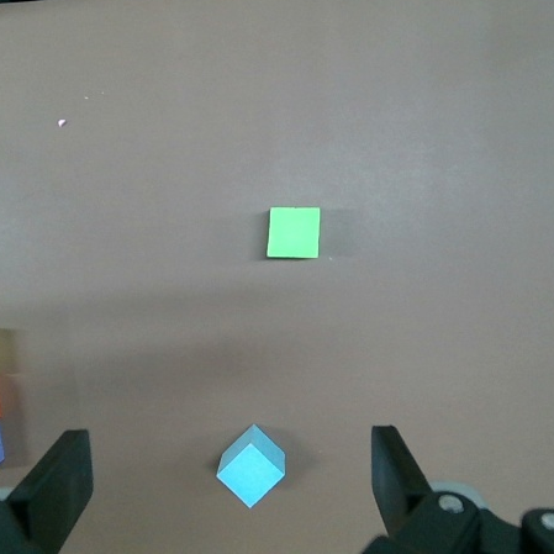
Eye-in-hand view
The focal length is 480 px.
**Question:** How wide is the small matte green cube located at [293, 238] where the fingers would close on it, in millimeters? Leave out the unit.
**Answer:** 58

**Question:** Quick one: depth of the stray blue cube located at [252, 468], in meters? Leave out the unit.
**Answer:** 0.581

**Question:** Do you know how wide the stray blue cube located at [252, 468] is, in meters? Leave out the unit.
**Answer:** 0.080

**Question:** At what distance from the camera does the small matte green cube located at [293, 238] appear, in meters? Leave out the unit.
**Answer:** 0.561

